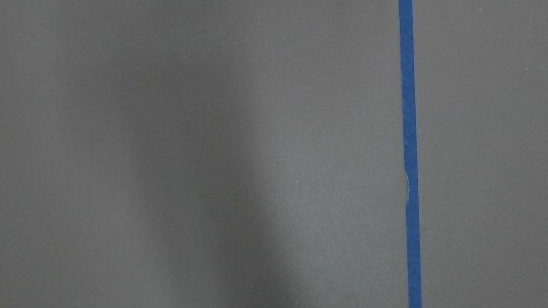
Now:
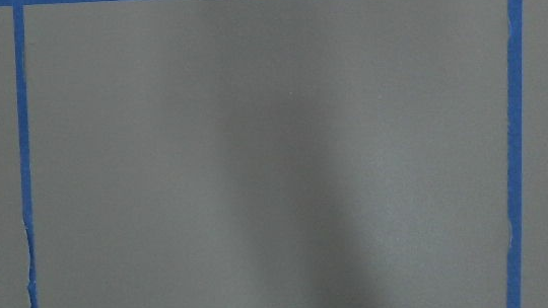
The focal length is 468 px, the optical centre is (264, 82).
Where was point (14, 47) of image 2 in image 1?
out of view
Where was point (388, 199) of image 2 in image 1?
[288, 160]
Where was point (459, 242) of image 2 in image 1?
[359, 199]
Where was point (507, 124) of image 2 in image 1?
[401, 78]
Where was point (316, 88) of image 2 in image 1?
[210, 50]
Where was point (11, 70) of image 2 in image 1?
out of view
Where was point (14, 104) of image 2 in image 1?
out of view
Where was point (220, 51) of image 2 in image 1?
[108, 14]
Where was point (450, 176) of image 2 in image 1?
[348, 133]
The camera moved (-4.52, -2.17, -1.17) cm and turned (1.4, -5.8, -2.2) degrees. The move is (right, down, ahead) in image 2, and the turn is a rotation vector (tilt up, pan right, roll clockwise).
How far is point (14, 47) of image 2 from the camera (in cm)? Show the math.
Same point in image 1: out of view, so can't triangulate
Depth by eye ≈ 41.3 cm
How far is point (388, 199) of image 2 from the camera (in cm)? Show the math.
Same point in image 1: (288, 160)
Lens distortion: small
With the camera's turn undone = (288, 160) rotated by (-1.4, 5.8, 2.2) degrees = (333, 174)
Shift in x = 333 − 388 = -55 px
Pixels from centre = 333 − 264 = 69 px
Depth = (focal length × move right − pixels from centre × move ahead) / shift = (468 × (-4.52) − 69 × (-1.17)) / (-55) = (-2115.36 − (-80.73)) / (-55) = -2034.63 / (-55) = 37.0 cm
